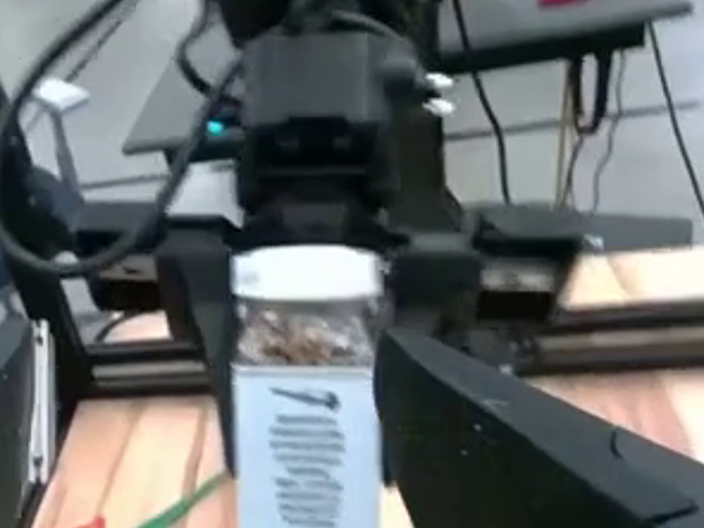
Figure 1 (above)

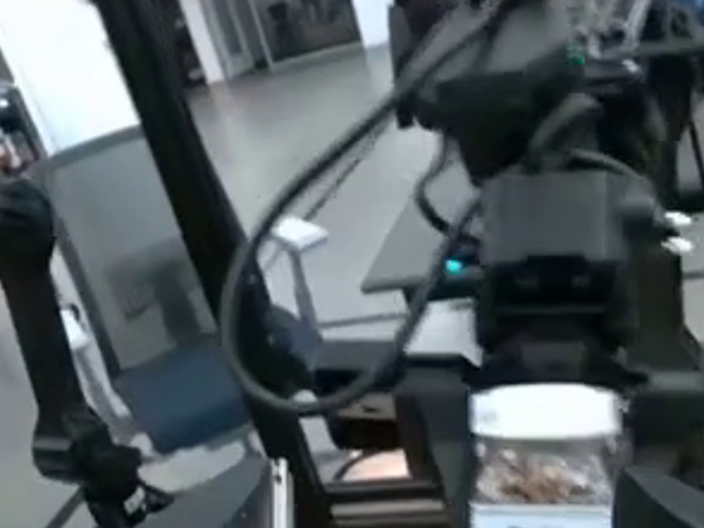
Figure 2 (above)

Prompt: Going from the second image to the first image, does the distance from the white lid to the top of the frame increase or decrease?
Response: decrease

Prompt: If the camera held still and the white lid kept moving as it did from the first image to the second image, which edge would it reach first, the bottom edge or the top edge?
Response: the bottom edge

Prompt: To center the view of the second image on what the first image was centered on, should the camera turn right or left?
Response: right

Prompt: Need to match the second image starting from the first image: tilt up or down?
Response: up

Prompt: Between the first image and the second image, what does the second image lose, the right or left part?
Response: right

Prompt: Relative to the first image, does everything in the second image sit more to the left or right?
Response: right

